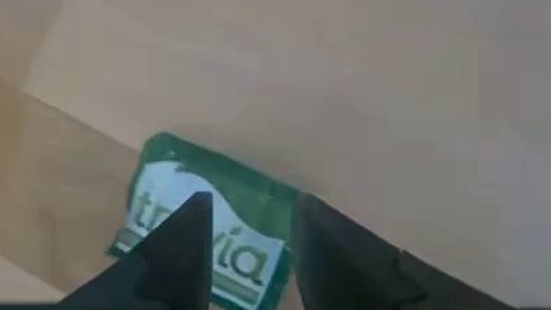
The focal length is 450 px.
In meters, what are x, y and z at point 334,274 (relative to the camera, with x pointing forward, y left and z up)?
(0.082, -0.010, -0.021)

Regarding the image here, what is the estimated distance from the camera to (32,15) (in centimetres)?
12.6

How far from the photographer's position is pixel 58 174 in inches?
4.87

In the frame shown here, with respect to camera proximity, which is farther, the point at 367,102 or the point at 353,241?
the point at 367,102

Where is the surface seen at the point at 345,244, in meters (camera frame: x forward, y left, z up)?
(0.079, -0.012, -0.015)

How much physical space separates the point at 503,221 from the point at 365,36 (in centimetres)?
5.9

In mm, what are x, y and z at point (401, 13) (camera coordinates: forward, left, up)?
(124, -33, 38)

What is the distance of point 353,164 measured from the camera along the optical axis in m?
0.12

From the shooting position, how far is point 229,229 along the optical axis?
4.55 inches

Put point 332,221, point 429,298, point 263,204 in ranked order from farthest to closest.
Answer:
point 263,204 > point 332,221 > point 429,298

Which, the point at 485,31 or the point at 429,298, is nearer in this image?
the point at 429,298

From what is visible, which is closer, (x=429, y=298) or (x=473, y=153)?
(x=429, y=298)

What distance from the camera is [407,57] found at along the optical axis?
0.12 m

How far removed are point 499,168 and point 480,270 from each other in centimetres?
2.6

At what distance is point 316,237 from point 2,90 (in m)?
0.10

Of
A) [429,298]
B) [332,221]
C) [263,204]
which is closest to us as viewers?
[429,298]

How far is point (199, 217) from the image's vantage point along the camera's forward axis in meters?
0.09

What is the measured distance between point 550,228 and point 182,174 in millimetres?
93

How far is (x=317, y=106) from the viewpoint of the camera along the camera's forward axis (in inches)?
4.85

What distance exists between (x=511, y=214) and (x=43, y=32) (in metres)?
0.14

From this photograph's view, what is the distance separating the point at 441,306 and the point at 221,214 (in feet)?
0.21

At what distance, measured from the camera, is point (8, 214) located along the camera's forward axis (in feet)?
0.41

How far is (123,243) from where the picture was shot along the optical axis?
0.12 m
